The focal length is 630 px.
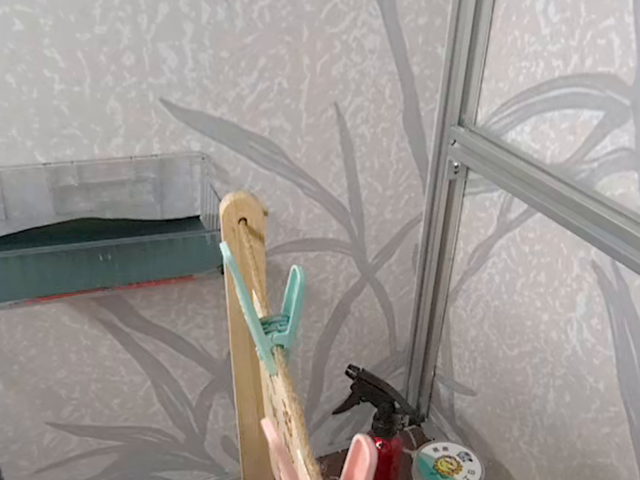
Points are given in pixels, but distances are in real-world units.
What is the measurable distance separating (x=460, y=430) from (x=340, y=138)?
1.366 ft

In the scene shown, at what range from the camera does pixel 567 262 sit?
66.1cm

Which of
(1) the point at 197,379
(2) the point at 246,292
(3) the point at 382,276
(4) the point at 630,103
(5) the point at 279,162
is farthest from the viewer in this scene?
(3) the point at 382,276

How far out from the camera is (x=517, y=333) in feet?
2.442

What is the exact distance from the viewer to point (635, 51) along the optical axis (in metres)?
0.575

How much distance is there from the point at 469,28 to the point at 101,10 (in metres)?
0.378

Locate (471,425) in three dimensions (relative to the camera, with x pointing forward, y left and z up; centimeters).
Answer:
(85.0, -21.0, -24.2)

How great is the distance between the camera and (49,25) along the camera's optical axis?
0.591 m

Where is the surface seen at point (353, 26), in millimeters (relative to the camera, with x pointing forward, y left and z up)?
(708, -35, 197)

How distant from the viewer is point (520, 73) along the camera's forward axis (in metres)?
0.703

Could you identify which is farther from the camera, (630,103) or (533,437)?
(533,437)

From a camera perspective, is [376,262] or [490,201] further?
[376,262]

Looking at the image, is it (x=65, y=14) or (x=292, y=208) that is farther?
(x=292, y=208)

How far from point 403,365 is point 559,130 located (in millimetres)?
399

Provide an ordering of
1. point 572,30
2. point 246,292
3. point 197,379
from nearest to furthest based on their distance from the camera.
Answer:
point 246,292 → point 572,30 → point 197,379

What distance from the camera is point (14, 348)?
683mm

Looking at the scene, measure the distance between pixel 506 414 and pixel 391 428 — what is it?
0.548 feet

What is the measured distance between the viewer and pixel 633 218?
22.54 inches

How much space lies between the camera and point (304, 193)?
2.478 ft

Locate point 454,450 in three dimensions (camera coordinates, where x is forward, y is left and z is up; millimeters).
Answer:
(742, -164, -240)

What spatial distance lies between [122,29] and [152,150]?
10.5 cm

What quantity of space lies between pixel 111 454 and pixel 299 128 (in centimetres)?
44.5

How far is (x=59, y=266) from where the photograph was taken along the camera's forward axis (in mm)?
576
